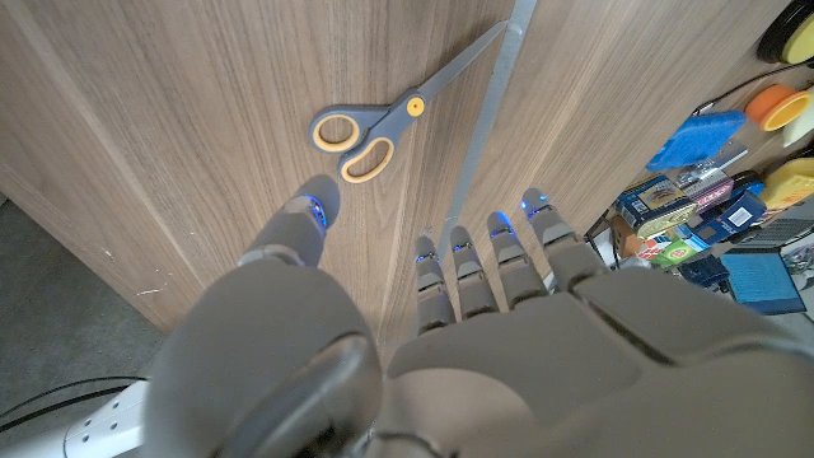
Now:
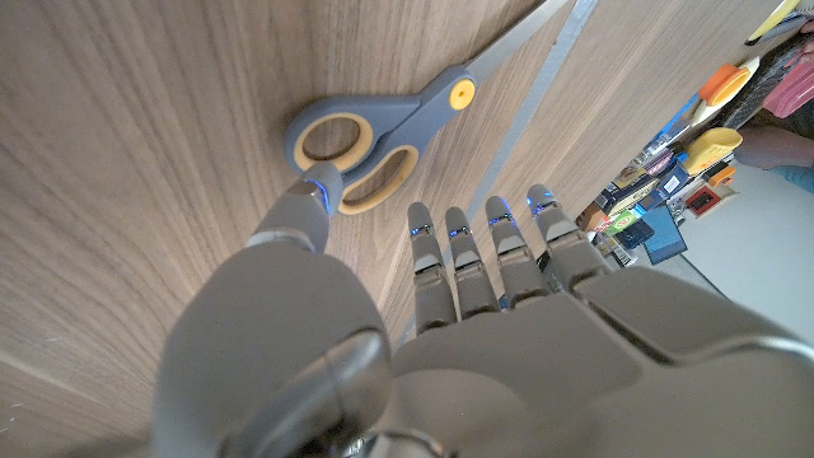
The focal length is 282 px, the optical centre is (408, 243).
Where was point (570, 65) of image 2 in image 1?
[515, 88]
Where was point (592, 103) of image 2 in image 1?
[553, 118]
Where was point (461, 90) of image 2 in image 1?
[414, 104]
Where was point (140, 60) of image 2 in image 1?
[245, 85]
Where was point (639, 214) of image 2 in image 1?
[698, 246]
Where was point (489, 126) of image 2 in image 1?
[453, 130]
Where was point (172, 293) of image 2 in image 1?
[249, 218]
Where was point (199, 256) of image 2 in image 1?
[264, 196]
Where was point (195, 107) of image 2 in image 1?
[266, 108]
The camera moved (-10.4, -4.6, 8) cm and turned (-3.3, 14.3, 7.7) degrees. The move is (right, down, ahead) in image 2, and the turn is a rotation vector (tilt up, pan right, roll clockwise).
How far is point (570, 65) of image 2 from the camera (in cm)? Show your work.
Same point in image 1: (515, 88)
Lens distortion: small, but non-square pixels can throw off triangulation
Depth by eye ~ 20.6 cm
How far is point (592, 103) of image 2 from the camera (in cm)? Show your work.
Same point in image 1: (553, 118)
Lens distortion: small, but non-square pixels can throw off triangulation
Depth by eye ~ 25.2 cm
